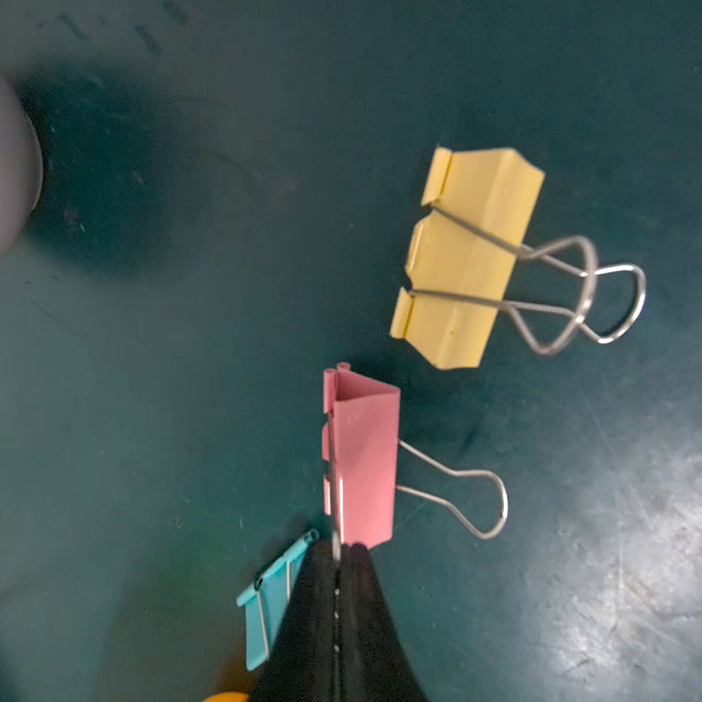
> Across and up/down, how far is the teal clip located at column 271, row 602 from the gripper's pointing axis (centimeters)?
Left: 2.3 centimeters; down: 6.7 centimeters
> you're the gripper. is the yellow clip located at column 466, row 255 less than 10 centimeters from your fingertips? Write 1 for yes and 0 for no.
1
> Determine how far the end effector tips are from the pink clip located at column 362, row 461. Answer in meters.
0.032 meters
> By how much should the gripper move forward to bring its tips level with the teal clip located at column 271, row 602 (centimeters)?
3.3 centimeters
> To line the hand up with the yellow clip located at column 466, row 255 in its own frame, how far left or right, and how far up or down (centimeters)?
Right: 3.4 centimeters; up: 6.1 centimeters
